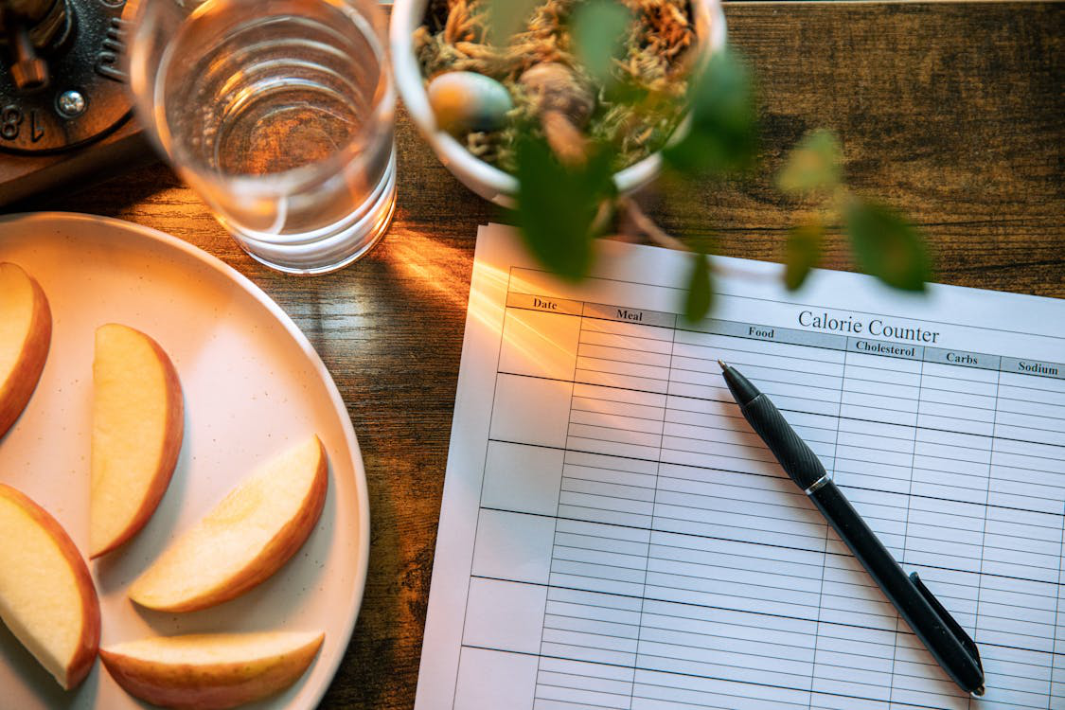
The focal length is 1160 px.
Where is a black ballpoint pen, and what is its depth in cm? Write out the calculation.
Position in the image: (861, 539)
Opposite edges: (718, 363), (983, 692)
Size in the image = √((983 − 718)² + (692 − 363)²) = 422 px
True size ≈ 14.1 cm
Distance = focal length × true size / size in the image = 1160 × 14.1 / 422 = 38.8 cm
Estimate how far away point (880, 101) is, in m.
0.41
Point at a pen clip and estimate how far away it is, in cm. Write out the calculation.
Position in the image: (948, 619)
Opposite edges: (910, 573), (983, 669)
Size in the image = √((983 − 910)² + (669 − 573)²) = 121 px
True size ≈ 4.1 cm
Distance = focal length × true size / size in the image = 1160 × 4.1 / 121 = 39.3 cm
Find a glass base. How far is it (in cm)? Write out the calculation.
Position in the image: (331, 245)
Opposite edges: (263, 264), (395, 204)
Size in the image = √((395 − 263)² + (264 − 204)²) = 145 px
True size ≈ 4.9 cm
Distance = focal length × true size / size in the image = 1160 × 4.9 / 145 = 39.2 cm
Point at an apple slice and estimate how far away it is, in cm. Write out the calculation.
Position in the image: (131, 434)
Opposite edges: (120, 544), (139, 331)
Size in the image = √((139 − 120)² + (544 − 331)²) = 214 px
True size ≈ 7.0 cm
Distance = focal length × true size / size in the image = 1160 × 7.0 / 214 = 37.9 cm
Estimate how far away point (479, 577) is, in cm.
39.1
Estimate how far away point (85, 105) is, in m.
0.38
